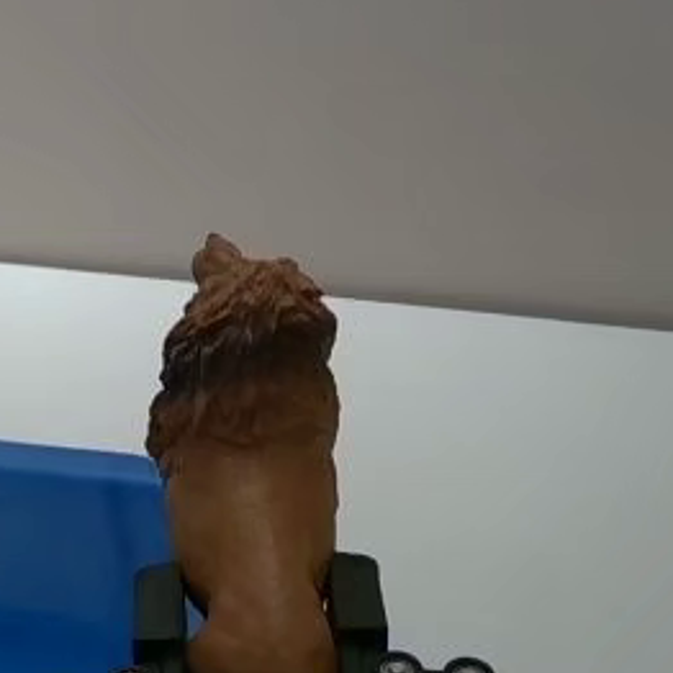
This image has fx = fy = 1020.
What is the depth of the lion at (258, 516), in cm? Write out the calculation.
True size ≈ 2.8 cm
Edge pixels: (168, 516), (335, 516)
Size in pixels = 335 - 168 = 167 px
Distance = focal length · true size / size in pixels = 1020 · 2.8 / 167 = 17.1 cm
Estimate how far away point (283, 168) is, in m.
0.54
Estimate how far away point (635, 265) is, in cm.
50.4
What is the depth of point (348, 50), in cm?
49.7
